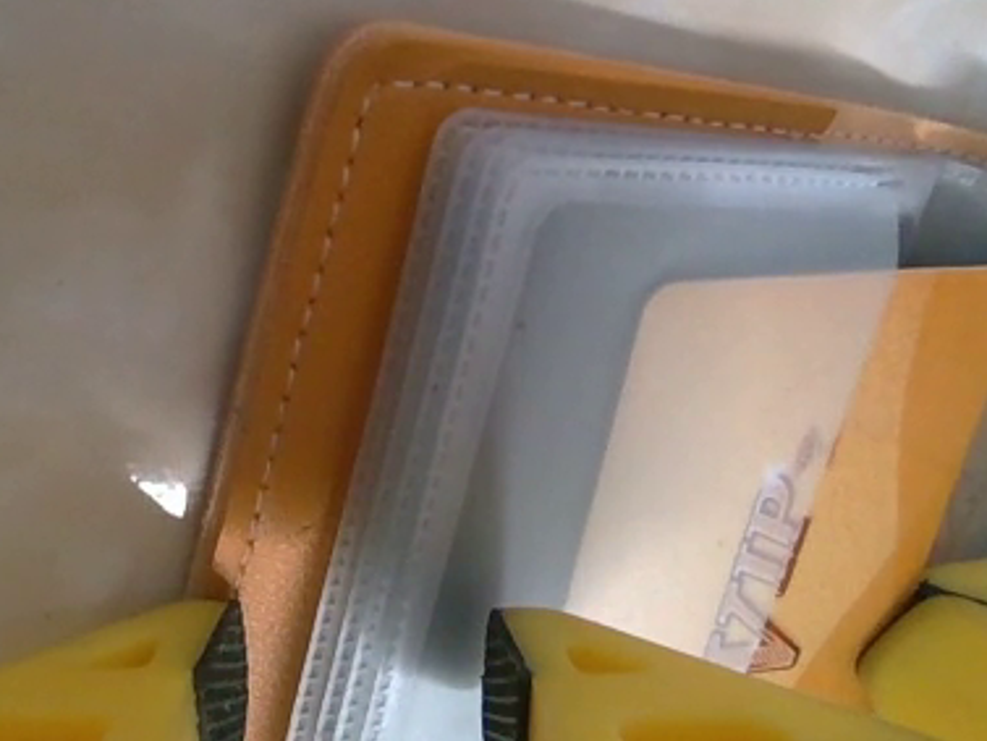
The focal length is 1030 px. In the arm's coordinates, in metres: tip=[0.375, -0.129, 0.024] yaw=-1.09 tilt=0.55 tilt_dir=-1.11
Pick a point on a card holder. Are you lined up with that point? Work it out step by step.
Card holder: at (325, 297)
Going straight down, the gripper lands at: (366, 654)
Offset right in the picture ≈ -0.002 m
Offset up in the picture ≈ 0.036 m
Picture right, in the arm's axes = (cos(yaw), sin(yaw)) = (cos(-1.09), sin(-1.09)) = (0.462, -0.887)
Picture up, in the arm's axes = (-sin(yaw), cos(yaw)) = (0.887, 0.462)
Move = offset right × picture right + offset up × picture up = -0.002 × (0.462, -0.887) + 0.036 × (0.887, 0.462) = (0.031, 0.018) m
New position = tip + move = (0.375, -0.129) + (0.031, 0.018) = (0.406, -0.111) m
Length of the move = √(0.031² + 0.018²) = 0.036 m
Lined up (within 0.02 m)? 0.036 ≥ 0.02, so no
